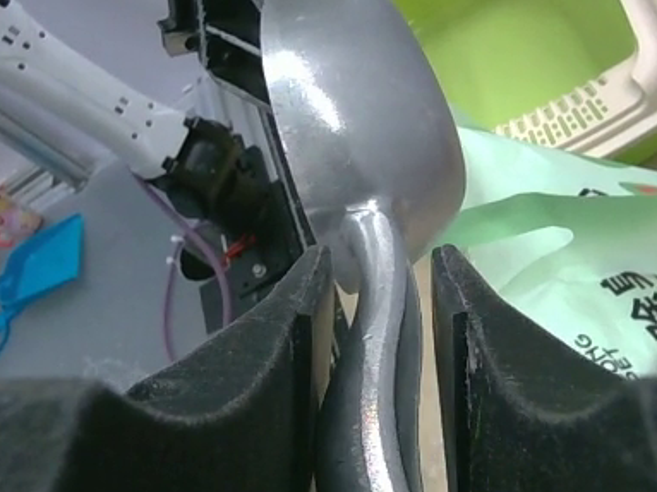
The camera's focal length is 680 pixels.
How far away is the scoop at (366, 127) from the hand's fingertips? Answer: 30 millimetres.
